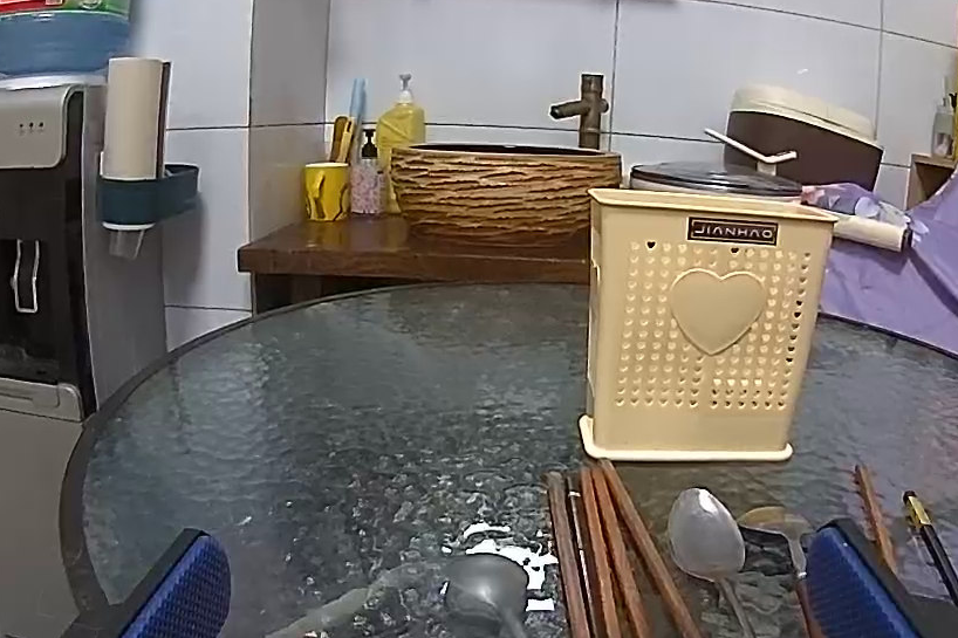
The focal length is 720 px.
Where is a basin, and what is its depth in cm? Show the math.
Position in the image: (492, 192)
Endpoints: (502, 241), (506, 145)
Span in pixels = √((506 - 502)² + (241 - 145)²) = 96 px
Real span ≈ 14.4 cm
Depth = focal length × real span / span in pixels = 720 × 14.4 / 96 = 108.0 cm
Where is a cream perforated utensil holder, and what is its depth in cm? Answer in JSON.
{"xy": [706, 288], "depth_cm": 39.5}
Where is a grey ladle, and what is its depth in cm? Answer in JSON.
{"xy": [485, 584], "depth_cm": 30.8}
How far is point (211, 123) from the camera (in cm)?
104.3
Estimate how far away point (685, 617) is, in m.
0.28
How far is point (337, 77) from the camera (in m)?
1.41
